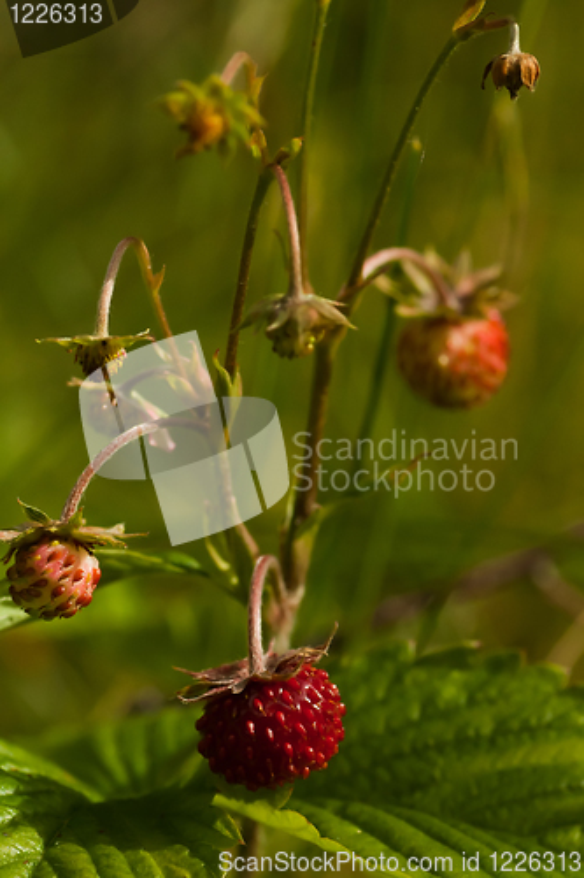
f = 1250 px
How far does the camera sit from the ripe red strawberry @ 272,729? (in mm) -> 99 millimeters
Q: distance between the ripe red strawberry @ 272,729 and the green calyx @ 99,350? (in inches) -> 1.3 inches
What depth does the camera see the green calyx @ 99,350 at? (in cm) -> 9.7 centimeters
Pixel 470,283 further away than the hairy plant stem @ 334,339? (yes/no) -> yes
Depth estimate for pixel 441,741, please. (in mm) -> 119 millimeters
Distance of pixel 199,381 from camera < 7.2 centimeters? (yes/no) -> no
